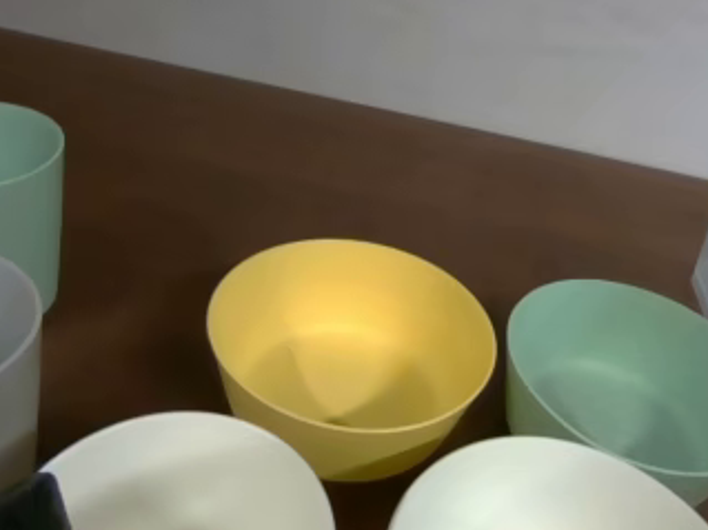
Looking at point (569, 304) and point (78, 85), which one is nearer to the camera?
point (569, 304)

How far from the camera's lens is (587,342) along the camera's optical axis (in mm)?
364

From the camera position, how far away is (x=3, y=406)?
217 millimetres

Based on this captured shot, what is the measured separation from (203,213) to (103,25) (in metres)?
0.267

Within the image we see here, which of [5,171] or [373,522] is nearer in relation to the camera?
[373,522]

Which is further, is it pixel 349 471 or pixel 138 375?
pixel 138 375

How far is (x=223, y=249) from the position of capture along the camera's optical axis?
0.415m

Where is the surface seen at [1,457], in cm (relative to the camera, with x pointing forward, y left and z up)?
(23.1, 10.7, -5.9)

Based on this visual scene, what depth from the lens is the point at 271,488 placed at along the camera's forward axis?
203 millimetres

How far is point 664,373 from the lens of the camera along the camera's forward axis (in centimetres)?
35.4

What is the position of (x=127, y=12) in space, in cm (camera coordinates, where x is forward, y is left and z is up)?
(60.2, 18.2, 20.6)

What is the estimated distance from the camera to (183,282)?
1.269ft

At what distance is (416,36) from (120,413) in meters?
0.385

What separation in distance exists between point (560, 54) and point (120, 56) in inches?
14.25

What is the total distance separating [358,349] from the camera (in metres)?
0.355

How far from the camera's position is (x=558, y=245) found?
1.532ft

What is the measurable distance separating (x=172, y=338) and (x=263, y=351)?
0.046m

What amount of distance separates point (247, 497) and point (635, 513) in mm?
139

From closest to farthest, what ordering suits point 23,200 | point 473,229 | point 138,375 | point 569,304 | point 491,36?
point 23,200
point 138,375
point 569,304
point 473,229
point 491,36

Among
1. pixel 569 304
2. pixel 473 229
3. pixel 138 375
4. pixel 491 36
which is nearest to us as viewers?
pixel 138 375

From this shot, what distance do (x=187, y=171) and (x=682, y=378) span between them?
1.063 feet

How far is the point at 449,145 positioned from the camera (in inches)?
22.41

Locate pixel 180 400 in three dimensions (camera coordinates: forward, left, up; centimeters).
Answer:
(32.1, 7.4, -5.8)
